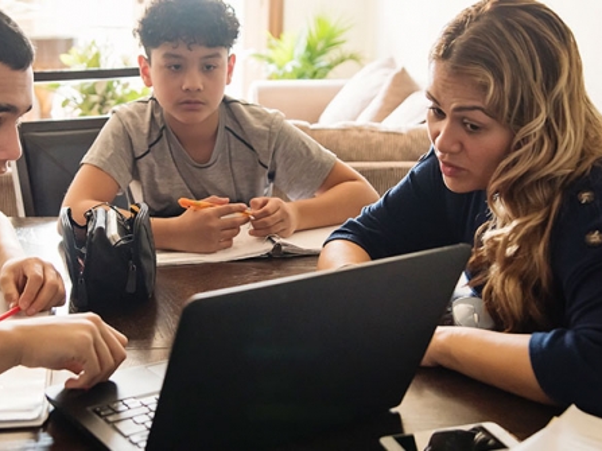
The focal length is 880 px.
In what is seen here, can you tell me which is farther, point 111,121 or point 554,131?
point 111,121

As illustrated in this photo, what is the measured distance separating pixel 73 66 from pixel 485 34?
4.71m

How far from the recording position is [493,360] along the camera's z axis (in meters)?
1.02

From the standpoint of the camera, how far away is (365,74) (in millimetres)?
4667

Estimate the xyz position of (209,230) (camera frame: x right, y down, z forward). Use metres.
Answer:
(-0.16, 0.01, 1.57)

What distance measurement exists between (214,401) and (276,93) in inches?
168

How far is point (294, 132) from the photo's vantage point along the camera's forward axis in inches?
78.3

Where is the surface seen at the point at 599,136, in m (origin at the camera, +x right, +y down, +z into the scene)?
(0.39, -0.12, 1.17)

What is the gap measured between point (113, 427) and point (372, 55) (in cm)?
498

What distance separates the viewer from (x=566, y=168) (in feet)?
3.68

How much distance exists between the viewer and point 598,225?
41.2 inches

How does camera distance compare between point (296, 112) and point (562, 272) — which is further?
point (296, 112)

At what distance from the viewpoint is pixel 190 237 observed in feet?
5.17

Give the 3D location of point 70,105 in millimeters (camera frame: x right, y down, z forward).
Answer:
(-1328, -692, 5027)

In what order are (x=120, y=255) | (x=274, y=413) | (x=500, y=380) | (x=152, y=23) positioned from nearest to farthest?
1. (x=274, y=413)
2. (x=500, y=380)
3. (x=120, y=255)
4. (x=152, y=23)

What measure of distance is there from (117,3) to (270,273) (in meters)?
4.64

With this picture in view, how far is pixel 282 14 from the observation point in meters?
5.72

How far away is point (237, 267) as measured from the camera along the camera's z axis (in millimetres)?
1509

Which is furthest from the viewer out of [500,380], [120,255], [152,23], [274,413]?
[152,23]

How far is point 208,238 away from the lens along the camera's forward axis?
1.57 meters

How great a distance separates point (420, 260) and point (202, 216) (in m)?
0.81

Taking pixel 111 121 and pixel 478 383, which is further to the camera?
pixel 111 121

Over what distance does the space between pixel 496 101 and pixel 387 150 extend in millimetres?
1519
